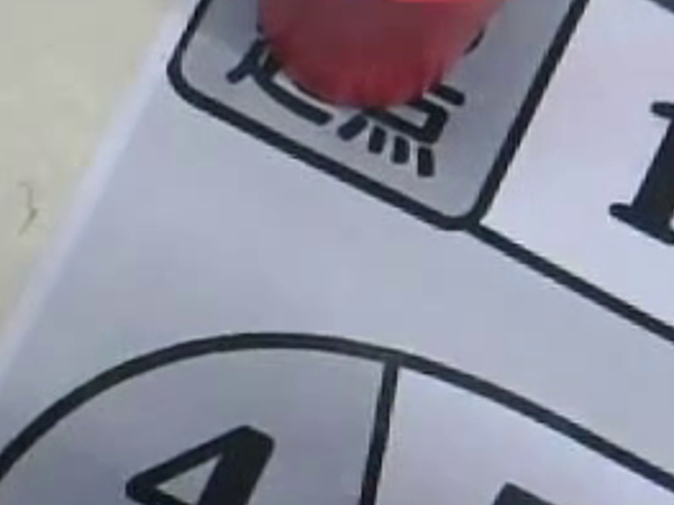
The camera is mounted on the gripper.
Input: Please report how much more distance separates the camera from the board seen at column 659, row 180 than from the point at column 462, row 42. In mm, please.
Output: 30 mm.
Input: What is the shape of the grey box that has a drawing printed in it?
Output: It is a four-sided box with rounded corners.
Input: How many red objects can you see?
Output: There is one red object.
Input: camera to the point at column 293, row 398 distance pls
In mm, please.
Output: 189 mm.
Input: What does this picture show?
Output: It is a close-up of a white printed surface with black lines, numbers and a drawing, with a blurry red object covering part of the drawing.
